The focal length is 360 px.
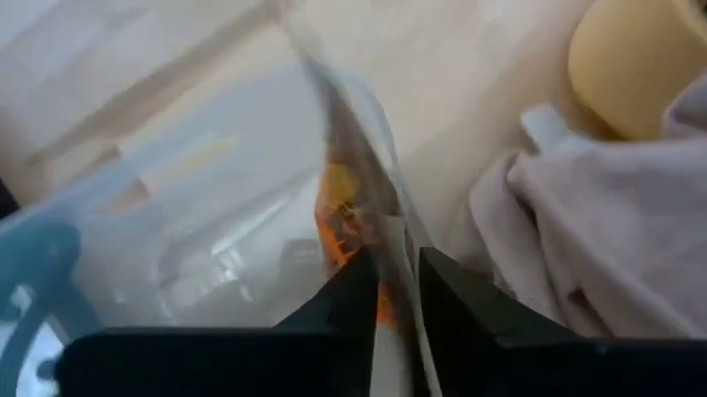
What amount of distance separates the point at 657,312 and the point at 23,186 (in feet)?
0.895

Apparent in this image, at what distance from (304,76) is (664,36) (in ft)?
0.461

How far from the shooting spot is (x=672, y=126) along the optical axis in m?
0.107

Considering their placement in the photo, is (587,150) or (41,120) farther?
(41,120)

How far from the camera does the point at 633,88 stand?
13.1 cm

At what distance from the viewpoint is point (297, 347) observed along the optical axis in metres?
0.035

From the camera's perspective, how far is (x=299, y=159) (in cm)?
18.0

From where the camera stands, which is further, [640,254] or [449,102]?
[449,102]

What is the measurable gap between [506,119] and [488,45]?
0.038 m

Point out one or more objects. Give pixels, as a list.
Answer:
- sachet [352,204]

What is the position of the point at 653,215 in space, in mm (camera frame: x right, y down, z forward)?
(90, 4, 107)

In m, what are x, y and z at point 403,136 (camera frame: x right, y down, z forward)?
(0.023, -0.034, 0.178)

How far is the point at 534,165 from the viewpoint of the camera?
13.0cm

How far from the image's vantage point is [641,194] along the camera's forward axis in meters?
0.108

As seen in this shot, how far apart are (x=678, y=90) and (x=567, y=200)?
4.8cm

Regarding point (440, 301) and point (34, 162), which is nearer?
point (440, 301)

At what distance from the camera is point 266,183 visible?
18.1cm

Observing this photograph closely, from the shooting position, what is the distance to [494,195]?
151 mm
